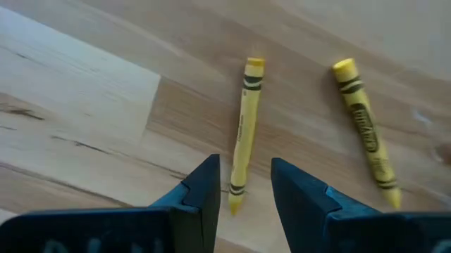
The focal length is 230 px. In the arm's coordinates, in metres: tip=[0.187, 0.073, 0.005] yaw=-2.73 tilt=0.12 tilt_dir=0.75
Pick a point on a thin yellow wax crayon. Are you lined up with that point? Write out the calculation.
Thin yellow wax crayon: at (243, 133)
Spot straight below the gripper: (252, 151)
Gap right in the image ≈ -0.005 m
Gap up in the image ≈ 0.010 m
Image right, in the arm's axes = (cos(yaw), sin(yaw)) = (cos(-2.73), sin(-2.73)) = (-0.916, -0.400)
Image up, in the arm's axes = (-sin(yaw), cos(yaw)) = (0.400, -0.916)
Move = gap right * image right + gap up * image up = -0.005 * (-0.916, -0.400) + 0.010 * (0.400, -0.916) = (0.009, -0.007) m
Target = tip + move = (0.187, 0.073) + (0.009, -0.007) = (0.196, 0.066) m
Distance to move = sqrt(0.009^2 + (-0.007)^2) = 0.011 m
Lined up (within 0.02 m)? 0.011 < 0.02, so yes
